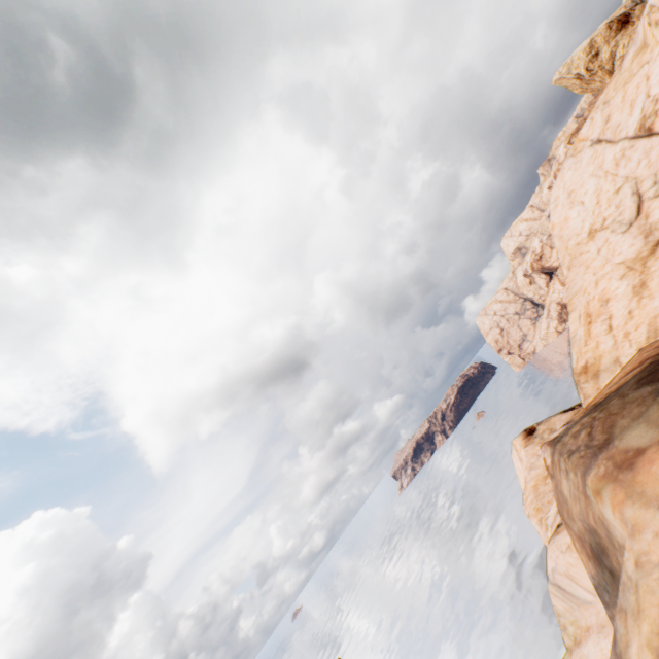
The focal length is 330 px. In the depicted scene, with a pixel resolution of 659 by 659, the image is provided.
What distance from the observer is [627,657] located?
14.4ft

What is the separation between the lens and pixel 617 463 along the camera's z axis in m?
5.88

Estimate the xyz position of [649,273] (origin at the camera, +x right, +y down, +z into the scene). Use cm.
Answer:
(1083, -190, 1116)

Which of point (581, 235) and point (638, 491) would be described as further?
point (581, 235)

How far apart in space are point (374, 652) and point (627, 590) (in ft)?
348

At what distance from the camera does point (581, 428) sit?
744cm

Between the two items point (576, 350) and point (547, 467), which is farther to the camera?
point (576, 350)

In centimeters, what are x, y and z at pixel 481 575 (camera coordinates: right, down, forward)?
(2761, 4465, 5991)

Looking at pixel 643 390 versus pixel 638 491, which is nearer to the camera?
pixel 638 491

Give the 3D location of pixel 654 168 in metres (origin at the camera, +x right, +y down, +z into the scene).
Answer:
(10.98, -5.44, 11.13)

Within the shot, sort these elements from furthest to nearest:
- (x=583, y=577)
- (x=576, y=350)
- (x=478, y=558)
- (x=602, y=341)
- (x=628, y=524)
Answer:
(x=478, y=558)
(x=576, y=350)
(x=602, y=341)
(x=583, y=577)
(x=628, y=524)

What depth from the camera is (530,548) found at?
52.2m

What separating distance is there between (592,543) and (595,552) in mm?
165

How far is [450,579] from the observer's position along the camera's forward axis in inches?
2744

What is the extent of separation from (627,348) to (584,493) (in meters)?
7.80

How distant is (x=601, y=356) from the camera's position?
12.3m

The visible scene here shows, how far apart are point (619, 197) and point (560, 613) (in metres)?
14.8

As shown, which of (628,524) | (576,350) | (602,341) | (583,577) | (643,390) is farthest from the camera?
(576,350)

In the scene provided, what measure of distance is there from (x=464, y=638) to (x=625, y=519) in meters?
67.2

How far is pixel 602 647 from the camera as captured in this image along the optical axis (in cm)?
927

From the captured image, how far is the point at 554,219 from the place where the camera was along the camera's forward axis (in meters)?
15.5

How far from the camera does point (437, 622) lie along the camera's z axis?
6272 cm

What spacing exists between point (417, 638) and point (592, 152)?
85959 millimetres
